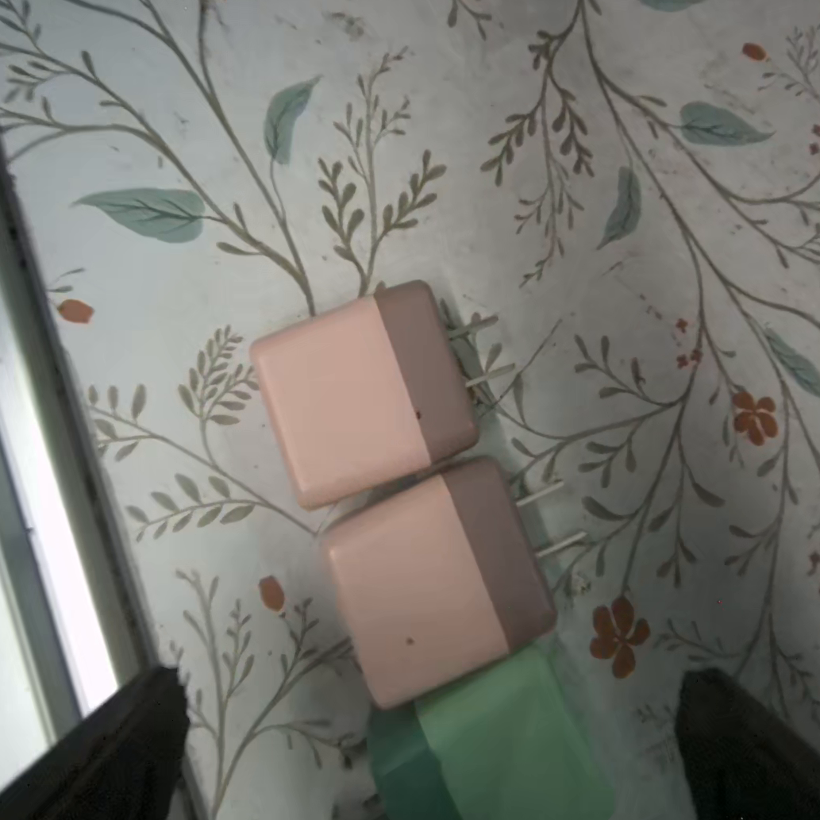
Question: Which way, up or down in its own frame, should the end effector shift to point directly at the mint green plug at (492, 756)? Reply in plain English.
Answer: In the gripper frame, pointing straight at the mint green plug at (492, 756) requires the gripper to move down.

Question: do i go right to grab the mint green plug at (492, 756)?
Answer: yep

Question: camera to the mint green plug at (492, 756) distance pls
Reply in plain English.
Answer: The estimated depth of the mint green plug at (492, 756) from the camera is 121 millimetres.

